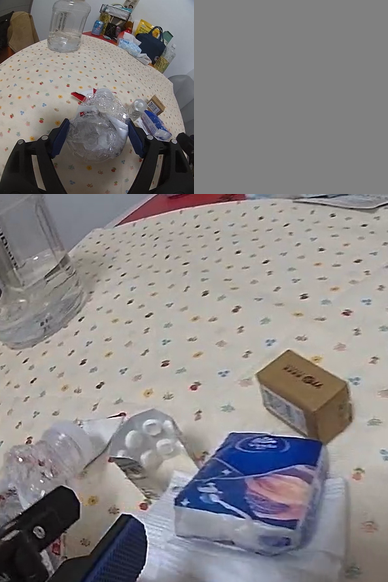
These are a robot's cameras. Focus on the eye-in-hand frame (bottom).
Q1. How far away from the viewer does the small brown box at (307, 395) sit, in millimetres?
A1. Close to 196 mm.

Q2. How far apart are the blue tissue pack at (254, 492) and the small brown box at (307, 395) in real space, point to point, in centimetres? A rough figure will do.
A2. ~6 cm

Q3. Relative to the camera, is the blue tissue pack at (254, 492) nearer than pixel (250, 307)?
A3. Yes

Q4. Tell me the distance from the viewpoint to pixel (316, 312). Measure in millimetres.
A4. Roughly 293 mm.

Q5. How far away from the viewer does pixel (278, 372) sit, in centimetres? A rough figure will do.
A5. I'd say 21 cm.

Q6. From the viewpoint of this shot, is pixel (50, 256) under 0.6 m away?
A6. Yes

